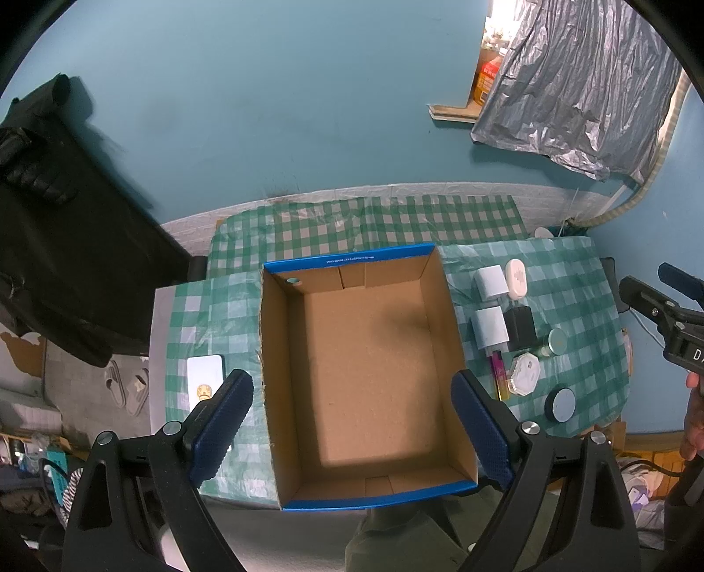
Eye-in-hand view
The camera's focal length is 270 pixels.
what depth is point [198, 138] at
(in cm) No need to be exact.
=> 57 centimetres
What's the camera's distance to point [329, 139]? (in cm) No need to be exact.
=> 66 centimetres
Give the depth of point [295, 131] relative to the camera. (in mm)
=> 619 millimetres
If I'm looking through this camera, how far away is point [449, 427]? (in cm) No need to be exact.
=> 33 centimetres
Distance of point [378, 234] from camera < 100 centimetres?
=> yes
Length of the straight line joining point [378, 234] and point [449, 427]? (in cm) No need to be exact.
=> 63 centimetres
